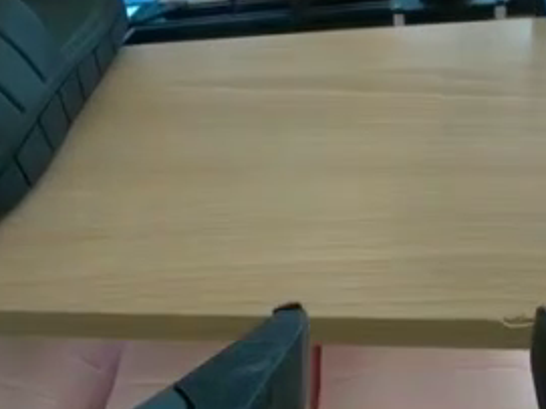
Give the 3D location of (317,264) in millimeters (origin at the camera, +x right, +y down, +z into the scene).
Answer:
(14, 18, 194)

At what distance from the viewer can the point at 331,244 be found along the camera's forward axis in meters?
0.201

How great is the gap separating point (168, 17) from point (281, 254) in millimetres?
671

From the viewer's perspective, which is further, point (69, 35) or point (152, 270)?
point (69, 35)

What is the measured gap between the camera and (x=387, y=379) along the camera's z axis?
0.885 feet

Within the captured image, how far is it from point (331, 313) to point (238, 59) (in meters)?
0.182

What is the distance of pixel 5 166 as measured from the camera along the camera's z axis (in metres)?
0.247

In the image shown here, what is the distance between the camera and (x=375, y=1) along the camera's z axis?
74.9cm

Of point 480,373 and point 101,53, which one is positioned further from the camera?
point 101,53

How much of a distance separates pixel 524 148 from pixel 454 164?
0.084 ft

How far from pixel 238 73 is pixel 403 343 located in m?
0.180

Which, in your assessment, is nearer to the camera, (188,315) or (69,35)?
(188,315)

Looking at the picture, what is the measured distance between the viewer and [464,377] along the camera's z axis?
261 mm

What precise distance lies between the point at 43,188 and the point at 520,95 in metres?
0.188

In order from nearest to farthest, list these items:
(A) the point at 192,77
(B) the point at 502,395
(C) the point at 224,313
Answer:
(C) the point at 224,313 < (B) the point at 502,395 < (A) the point at 192,77

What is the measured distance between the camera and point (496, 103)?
24.5cm

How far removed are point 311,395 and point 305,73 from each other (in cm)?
14.6

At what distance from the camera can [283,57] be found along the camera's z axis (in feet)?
1.046

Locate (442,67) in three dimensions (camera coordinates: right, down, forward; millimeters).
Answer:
(74, -59, 278)

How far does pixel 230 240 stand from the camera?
21.4cm

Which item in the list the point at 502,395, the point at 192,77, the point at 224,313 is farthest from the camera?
the point at 192,77

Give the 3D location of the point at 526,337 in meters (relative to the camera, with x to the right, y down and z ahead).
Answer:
(0.065, 0.034, 0.158)

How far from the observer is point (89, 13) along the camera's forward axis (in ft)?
1.107
